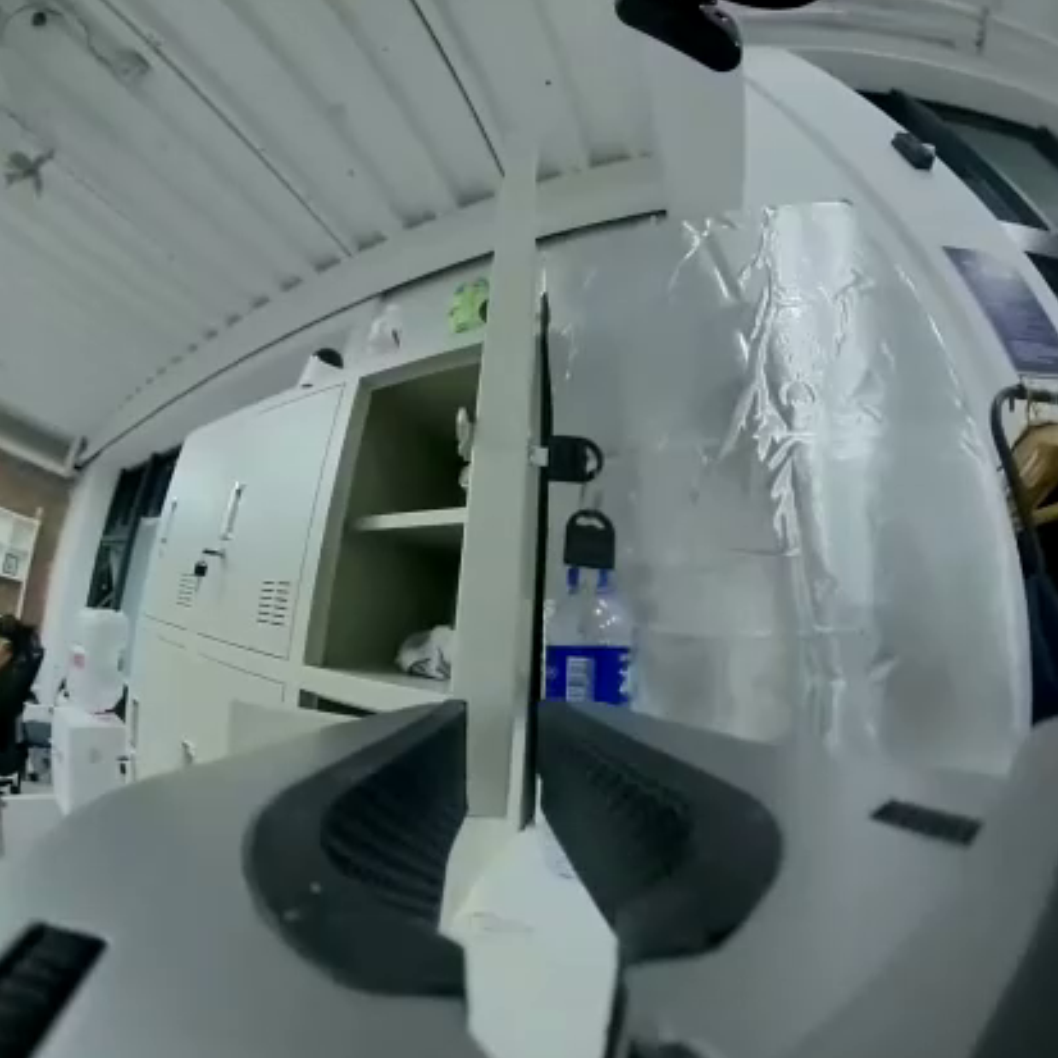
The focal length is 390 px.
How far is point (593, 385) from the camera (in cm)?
38.4
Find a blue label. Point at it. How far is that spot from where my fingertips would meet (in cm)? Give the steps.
Where the fingertips would meet: pixel (515, 693), depth: about 11.0 cm
Blue label: pixel (577, 669), depth: about 24.6 cm
Forward = object depth - fingertip depth = 24.6 - 11.0 = 13.6 cm
Right of the fingertips: about 5.1 cm
Down from the fingertips: about 5.1 cm
Distance = sqrt(forward^2 + right^2 + down^2) = sqrt(13.6^2 + 5.1^2 + 5.1^2) = 15.4 cm
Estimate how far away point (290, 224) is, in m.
1.24
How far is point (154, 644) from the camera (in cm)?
60.9
